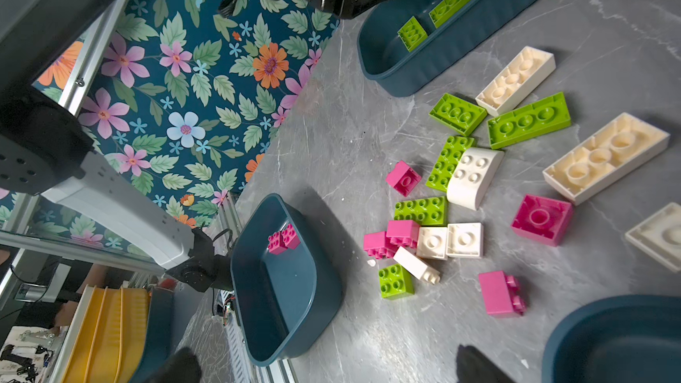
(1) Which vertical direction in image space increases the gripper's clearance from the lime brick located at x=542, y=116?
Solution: Down.
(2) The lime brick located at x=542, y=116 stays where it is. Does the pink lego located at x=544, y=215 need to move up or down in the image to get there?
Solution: Up.
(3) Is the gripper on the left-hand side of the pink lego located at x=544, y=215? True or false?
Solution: True.
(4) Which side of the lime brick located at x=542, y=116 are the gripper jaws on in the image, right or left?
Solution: Left.
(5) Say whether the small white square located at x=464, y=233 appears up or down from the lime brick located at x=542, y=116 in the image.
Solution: Down.
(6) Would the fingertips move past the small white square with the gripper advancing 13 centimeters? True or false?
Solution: False.
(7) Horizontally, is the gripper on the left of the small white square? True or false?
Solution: True.
